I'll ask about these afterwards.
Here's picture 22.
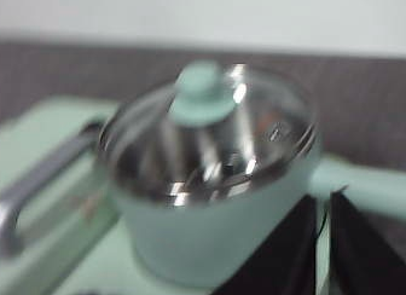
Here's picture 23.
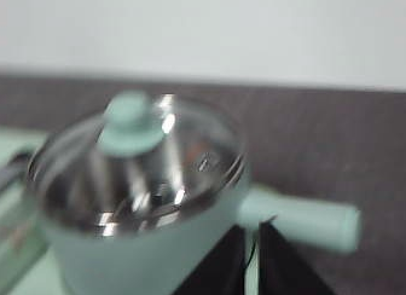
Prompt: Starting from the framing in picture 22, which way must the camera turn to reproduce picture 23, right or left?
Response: right

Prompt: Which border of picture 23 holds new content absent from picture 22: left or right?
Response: right

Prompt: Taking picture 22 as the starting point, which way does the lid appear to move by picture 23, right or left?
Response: left

